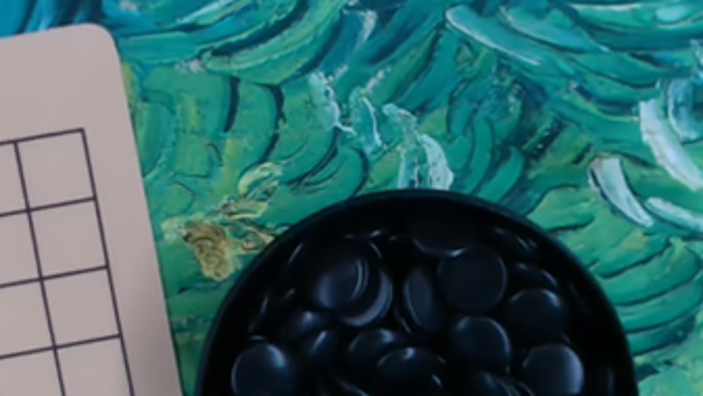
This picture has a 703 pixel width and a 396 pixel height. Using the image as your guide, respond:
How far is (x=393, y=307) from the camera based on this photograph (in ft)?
0.944

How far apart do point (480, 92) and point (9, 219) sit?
166 millimetres

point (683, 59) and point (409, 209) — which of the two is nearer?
point (409, 209)

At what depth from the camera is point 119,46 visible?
0.320m

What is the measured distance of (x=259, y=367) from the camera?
11.00 inches

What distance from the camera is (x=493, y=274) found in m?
0.284

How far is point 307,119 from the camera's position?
0.321m

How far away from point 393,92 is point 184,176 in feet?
0.251

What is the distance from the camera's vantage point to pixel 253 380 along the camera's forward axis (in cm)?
28.0

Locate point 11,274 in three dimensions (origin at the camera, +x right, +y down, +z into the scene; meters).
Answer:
(-0.116, 0.026, 0.319)

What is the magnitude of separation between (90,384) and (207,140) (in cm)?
9.3

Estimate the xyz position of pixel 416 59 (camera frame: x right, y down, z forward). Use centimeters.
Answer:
(2.2, -4.7, 32.1)

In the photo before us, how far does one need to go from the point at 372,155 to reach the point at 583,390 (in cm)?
10.3

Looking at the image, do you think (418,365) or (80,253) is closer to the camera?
(418,365)

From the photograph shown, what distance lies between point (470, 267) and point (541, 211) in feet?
0.165

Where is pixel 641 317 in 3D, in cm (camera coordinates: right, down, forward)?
(9.8, 4.1, 32.2)

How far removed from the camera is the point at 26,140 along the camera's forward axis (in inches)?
12.57

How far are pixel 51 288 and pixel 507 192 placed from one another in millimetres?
159

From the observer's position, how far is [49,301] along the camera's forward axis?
31.9 centimetres

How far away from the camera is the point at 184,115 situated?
32.0cm

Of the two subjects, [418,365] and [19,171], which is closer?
[418,365]
